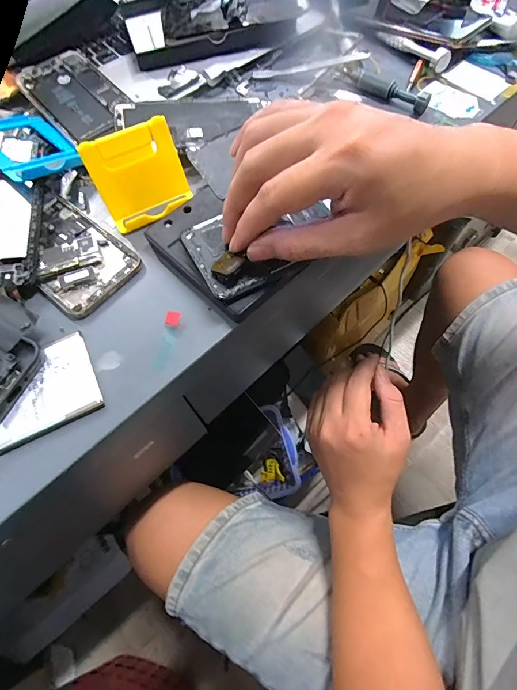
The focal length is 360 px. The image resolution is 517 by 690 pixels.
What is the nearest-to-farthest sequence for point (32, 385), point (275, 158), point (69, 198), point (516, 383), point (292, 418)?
point (275, 158) < point (32, 385) < point (69, 198) < point (516, 383) < point (292, 418)

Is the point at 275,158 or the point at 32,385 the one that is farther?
the point at 32,385

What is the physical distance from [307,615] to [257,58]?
1.893 ft

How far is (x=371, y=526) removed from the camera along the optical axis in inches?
13.06

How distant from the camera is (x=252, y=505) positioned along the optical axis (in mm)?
429

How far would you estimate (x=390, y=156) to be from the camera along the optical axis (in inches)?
7.14

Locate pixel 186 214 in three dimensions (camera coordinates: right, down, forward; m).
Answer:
(-0.058, -0.106, 0.291)

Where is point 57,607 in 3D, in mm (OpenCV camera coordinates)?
(-408, 535, 730)

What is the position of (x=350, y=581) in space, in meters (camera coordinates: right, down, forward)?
(0.082, 0.212, 0.321)

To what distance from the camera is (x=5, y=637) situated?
0.692m

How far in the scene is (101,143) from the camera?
0.895 feet

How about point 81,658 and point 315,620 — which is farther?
point 81,658

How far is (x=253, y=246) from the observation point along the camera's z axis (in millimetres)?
236

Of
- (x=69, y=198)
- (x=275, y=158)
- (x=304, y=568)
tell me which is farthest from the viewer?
(x=304, y=568)

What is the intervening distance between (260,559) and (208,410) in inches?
14.44

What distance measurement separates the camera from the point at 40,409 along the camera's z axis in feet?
0.775

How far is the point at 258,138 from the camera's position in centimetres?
21.8

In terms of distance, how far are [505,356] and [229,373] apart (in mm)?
468

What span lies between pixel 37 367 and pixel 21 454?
2.25 inches

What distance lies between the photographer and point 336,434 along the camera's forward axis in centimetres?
32.3

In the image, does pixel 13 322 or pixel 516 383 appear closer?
pixel 13 322

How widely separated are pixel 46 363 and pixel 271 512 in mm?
308

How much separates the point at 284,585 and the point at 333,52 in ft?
1.891
